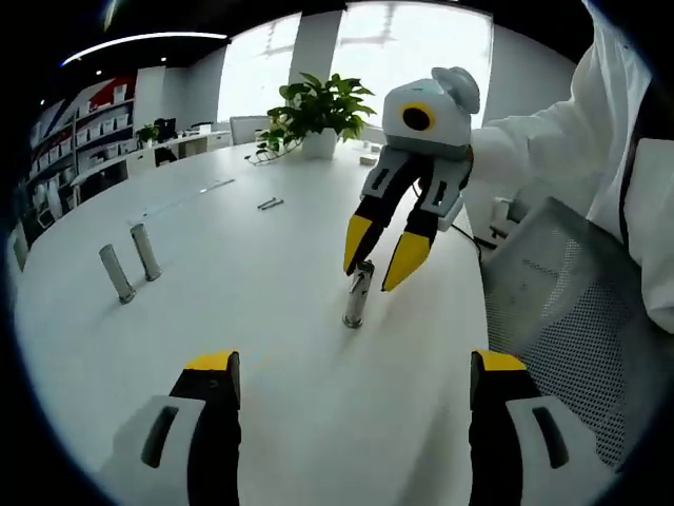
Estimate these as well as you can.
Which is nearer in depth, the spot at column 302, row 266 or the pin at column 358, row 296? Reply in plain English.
The pin at column 358, row 296 is nearer the lens.
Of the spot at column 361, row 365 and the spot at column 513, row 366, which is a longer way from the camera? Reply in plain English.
The spot at column 361, row 365 is the farther one.
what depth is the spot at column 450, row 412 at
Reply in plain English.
The depth is 127 mm.
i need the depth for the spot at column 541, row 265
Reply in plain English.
Looks like 209 mm.
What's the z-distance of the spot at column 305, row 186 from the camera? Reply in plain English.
Approximately 495 mm.
